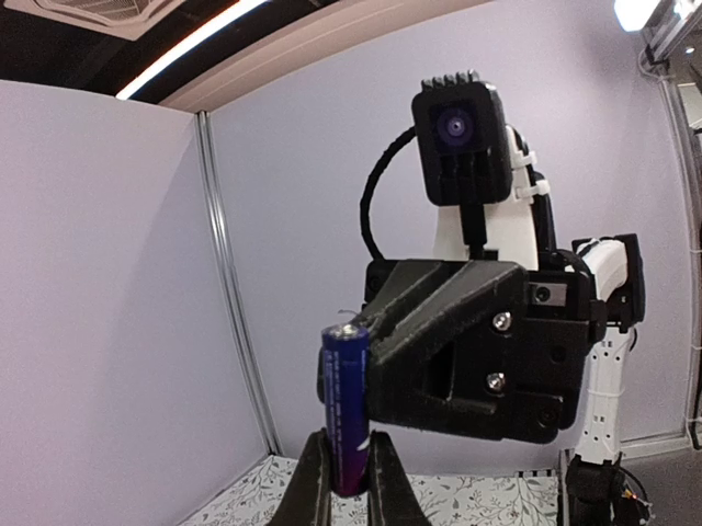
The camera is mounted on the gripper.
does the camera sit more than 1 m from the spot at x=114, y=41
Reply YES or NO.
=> YES.
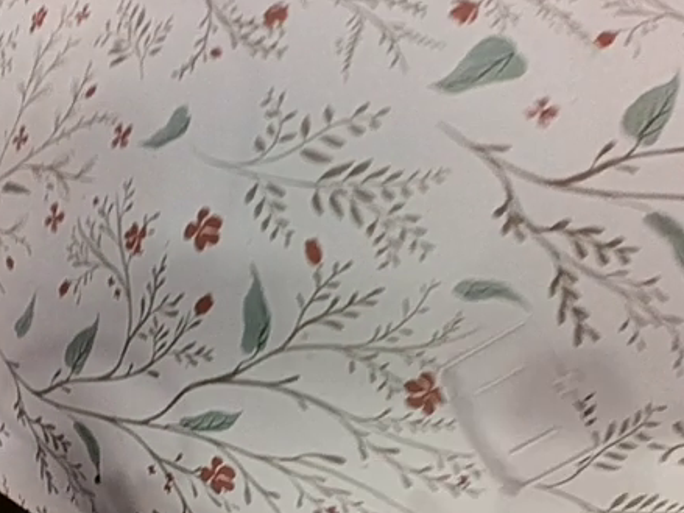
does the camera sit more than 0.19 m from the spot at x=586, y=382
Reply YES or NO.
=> NO.
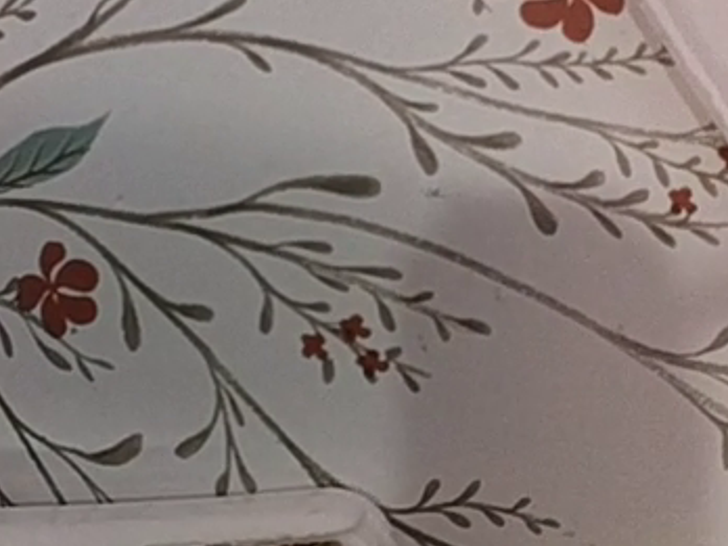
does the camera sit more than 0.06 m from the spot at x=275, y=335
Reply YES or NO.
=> YES.
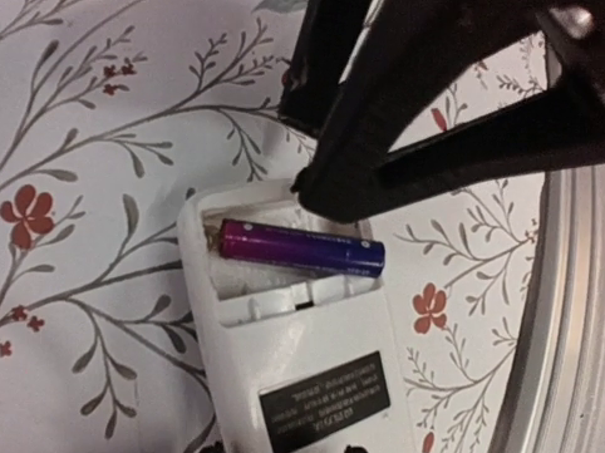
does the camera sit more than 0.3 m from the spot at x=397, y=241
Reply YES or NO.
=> NO.
